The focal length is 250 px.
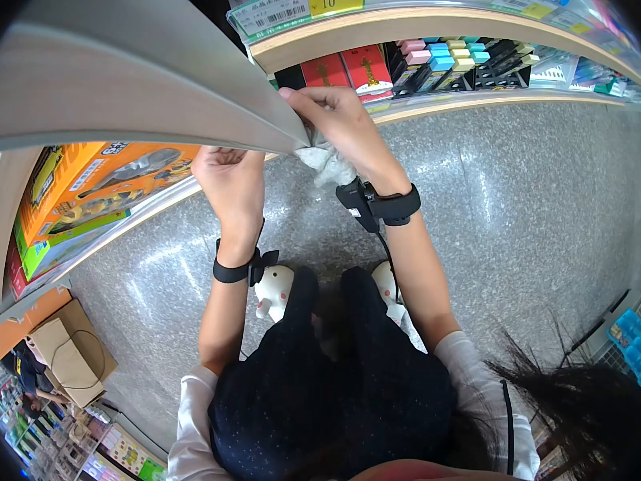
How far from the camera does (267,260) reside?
281 mm

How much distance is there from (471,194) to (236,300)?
0.504 metres

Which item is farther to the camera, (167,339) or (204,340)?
(167,339)

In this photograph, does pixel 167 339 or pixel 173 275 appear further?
pixel 167 339

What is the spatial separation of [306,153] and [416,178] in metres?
0.307

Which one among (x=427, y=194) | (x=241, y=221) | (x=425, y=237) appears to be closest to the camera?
(x=241, y=221)

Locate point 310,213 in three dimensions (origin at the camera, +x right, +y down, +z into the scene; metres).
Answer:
(-0.020, -0.056, 0.509)

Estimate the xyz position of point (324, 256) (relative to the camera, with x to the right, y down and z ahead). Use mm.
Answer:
(9, 35, 530)

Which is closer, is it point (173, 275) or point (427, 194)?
point (427, 194)

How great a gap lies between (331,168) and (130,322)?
2.860 ft

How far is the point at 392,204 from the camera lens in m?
0.241

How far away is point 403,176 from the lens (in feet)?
0.747

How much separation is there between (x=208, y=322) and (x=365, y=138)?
0.273 meters

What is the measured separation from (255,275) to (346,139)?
0.558 feet

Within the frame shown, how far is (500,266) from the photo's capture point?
0.505 m

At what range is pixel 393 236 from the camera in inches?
10.88

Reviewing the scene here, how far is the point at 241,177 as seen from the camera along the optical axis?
0.202m

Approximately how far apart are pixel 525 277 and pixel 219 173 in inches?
29.97

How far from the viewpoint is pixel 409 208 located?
0.236 m

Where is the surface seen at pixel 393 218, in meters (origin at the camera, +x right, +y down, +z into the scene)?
(0.076, -0.023, 0.245)

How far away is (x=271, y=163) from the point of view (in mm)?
480

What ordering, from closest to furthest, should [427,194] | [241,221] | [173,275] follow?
[241,221], [427,194], [173,275]

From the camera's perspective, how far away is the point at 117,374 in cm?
77.8
